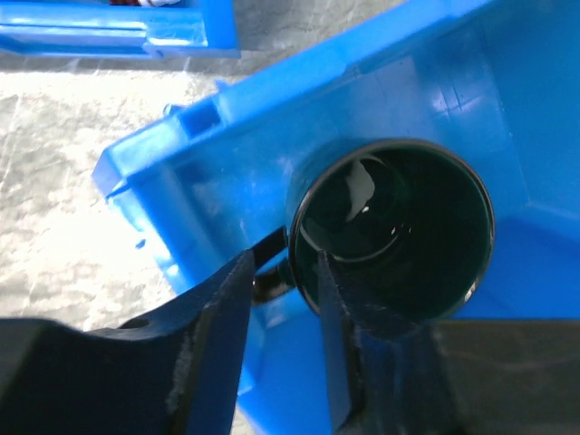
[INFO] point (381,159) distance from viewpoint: 20.7 cm
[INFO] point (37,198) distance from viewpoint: 21.9 cm
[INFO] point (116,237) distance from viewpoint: 22.9 cm
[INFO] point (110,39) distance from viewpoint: 15.7 cm
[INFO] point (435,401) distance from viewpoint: 3.1 cm
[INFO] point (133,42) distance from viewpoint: 15.8 cm
